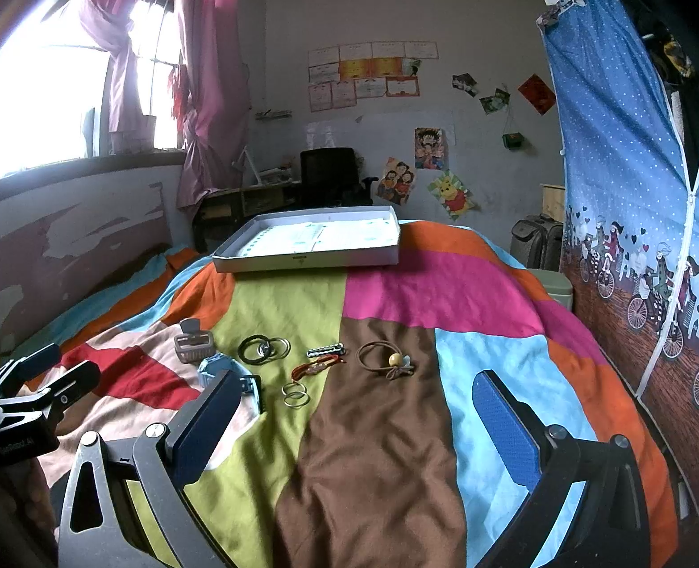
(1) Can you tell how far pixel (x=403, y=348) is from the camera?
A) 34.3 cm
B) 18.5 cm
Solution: A
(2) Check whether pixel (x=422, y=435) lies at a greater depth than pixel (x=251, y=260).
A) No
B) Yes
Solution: A
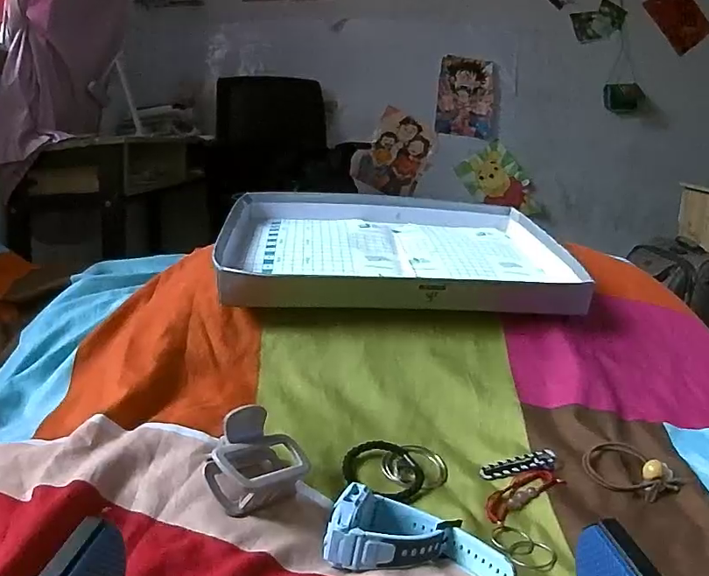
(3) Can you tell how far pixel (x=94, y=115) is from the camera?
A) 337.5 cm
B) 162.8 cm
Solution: B
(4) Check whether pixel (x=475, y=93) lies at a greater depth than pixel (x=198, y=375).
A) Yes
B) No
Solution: A
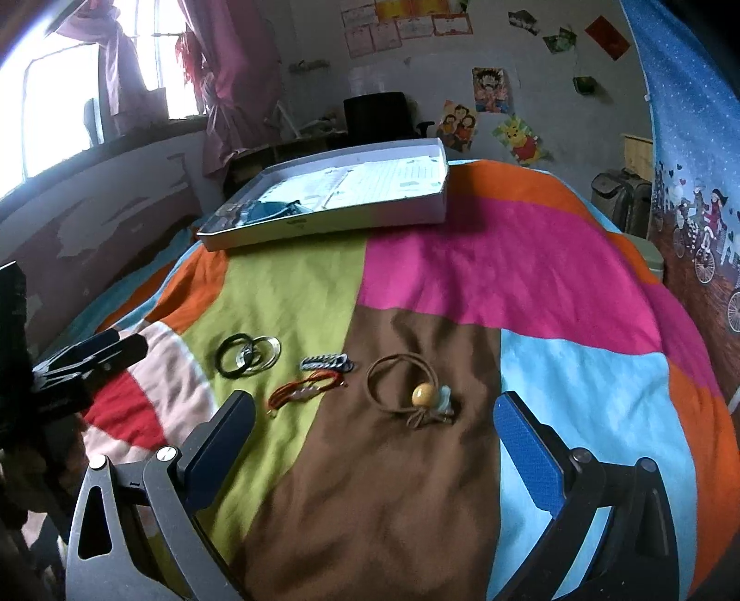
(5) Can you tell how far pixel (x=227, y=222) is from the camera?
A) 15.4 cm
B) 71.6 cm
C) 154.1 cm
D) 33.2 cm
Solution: D
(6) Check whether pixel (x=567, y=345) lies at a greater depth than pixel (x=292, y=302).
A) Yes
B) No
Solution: B
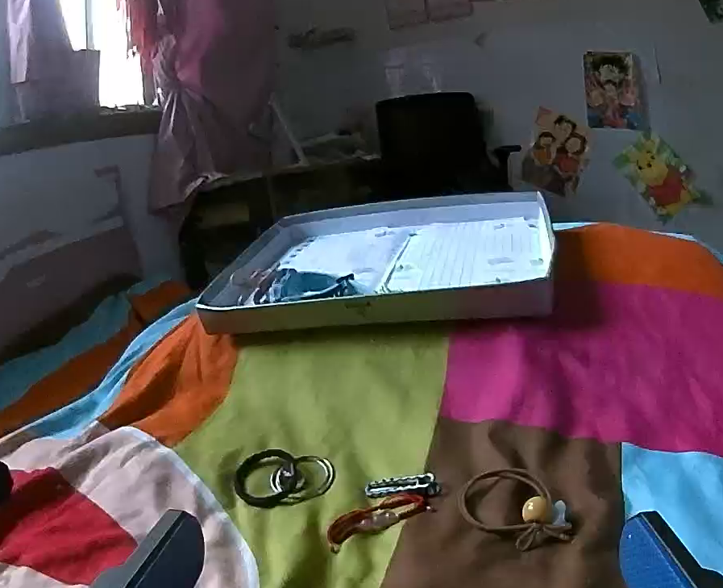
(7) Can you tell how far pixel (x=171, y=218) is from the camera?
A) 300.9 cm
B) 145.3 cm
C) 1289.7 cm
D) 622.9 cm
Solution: B
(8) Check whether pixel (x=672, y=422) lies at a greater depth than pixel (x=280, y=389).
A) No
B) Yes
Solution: A
